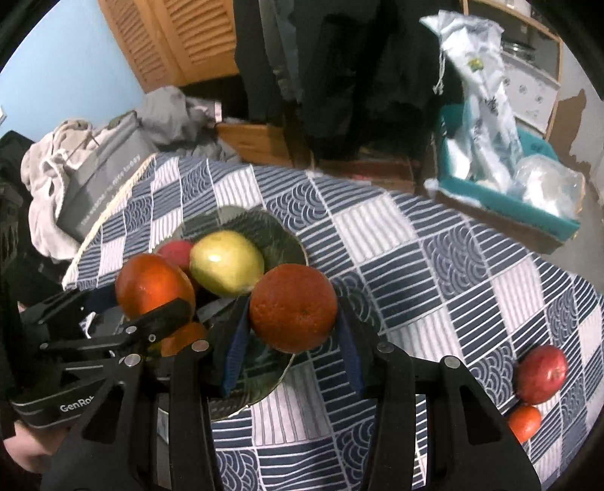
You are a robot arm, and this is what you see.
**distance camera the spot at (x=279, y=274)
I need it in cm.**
10.8

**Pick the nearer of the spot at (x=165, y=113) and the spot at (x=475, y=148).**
spot at (x=475, y=148)

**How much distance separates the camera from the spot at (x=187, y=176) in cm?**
39.7

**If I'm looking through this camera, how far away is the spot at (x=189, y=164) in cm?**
40.0

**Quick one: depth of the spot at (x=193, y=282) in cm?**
24.0

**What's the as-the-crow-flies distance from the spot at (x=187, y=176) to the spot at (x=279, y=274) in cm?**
37.6

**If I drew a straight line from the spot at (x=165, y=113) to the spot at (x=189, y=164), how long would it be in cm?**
39.9

